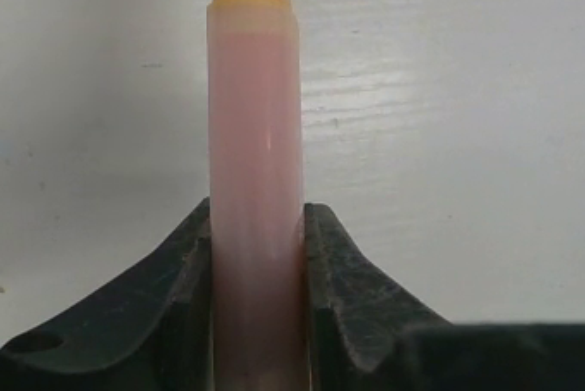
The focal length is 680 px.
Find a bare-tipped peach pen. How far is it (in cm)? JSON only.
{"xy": [257, 131], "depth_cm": 11.0}
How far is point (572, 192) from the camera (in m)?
0.223
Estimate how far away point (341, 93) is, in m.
0.180
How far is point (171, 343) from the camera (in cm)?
7.3
